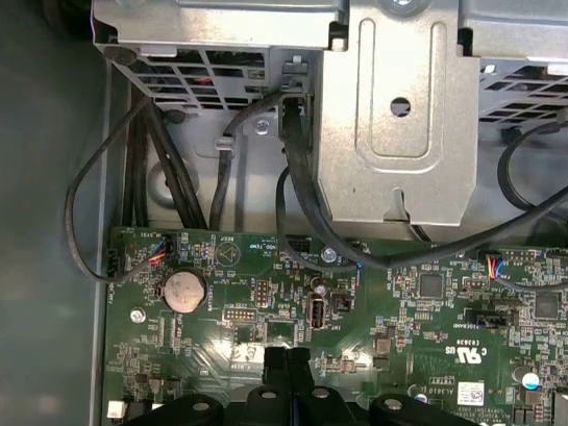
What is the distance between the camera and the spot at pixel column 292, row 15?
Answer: Approx. 128 mm.
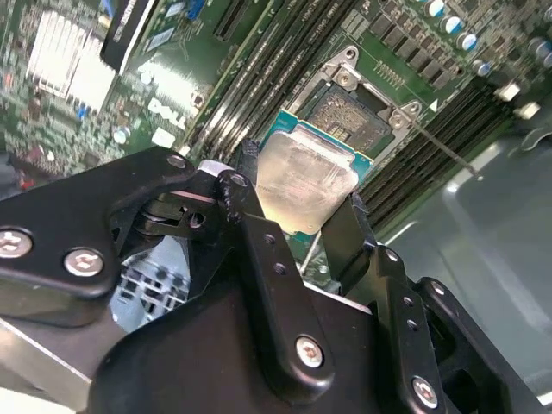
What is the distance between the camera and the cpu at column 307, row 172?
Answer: Approx. 142 mm.
